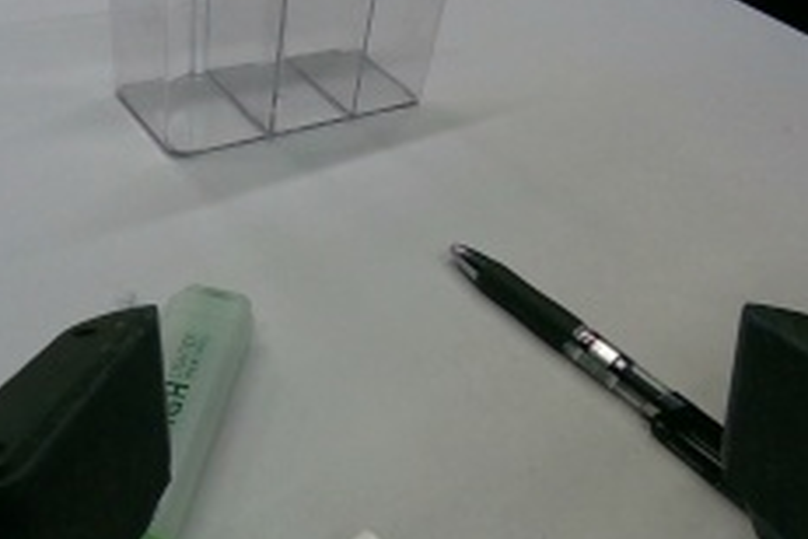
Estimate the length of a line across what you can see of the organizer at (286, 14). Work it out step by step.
Real size: about 13.1 cm
Edges: (113, 14), (438, 14)
Size in pixels = 438 - 113 = 325 px
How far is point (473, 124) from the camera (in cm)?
35.6
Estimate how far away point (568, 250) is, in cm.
29.5
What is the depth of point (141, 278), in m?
0.241
